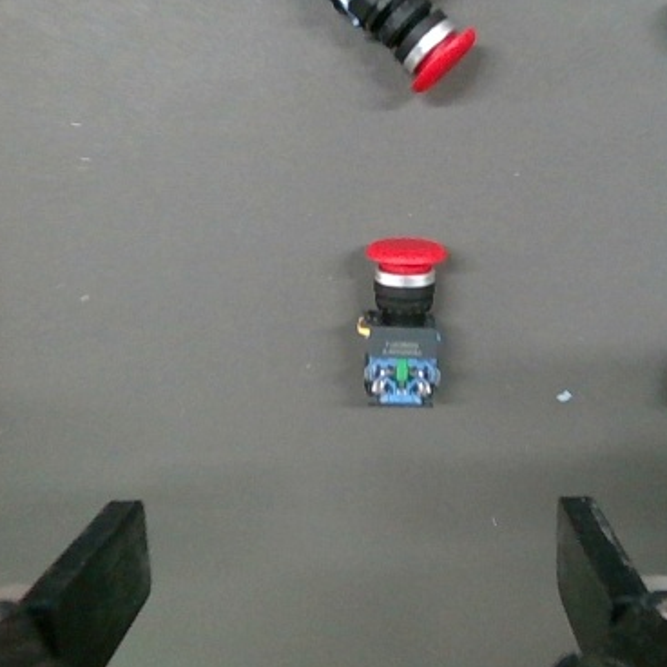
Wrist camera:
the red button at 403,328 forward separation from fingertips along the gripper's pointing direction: 7 inches.
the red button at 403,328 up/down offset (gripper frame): Up 1 inch.
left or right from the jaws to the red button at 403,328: Right.
